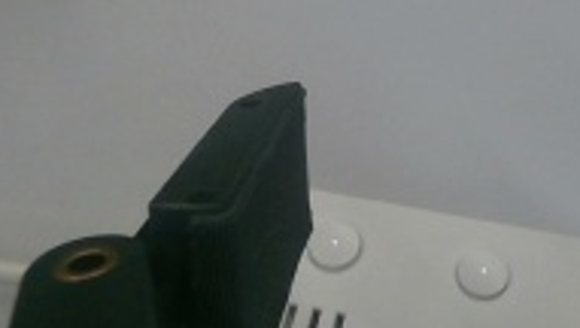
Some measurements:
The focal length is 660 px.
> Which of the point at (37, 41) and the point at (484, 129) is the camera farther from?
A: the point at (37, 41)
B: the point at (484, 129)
A
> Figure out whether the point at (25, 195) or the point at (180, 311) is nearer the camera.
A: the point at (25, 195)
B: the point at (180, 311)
B
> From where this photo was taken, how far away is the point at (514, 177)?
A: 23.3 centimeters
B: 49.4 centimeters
A
